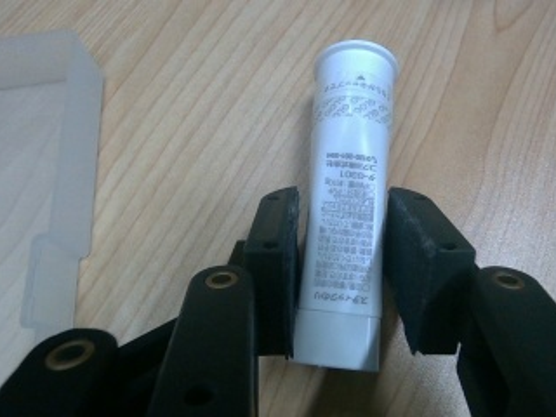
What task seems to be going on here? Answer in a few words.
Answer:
Grasping a white tube
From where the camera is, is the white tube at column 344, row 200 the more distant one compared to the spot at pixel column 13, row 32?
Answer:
no
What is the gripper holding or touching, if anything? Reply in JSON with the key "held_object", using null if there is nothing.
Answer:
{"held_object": "white tube with Japanese text"}
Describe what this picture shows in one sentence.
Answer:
A black two-fingered gripper has its fingers on either side of a white tube with Japanese text on a wood-grain surface, with part of a translucent plastic container at the left.
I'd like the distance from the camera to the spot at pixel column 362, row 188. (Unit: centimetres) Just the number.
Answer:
8.3
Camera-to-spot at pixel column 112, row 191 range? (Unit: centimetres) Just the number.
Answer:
12.4
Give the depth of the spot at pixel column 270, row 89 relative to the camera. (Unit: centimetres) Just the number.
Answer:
13.5
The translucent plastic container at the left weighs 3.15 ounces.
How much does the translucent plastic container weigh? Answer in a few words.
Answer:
3.15 ounces
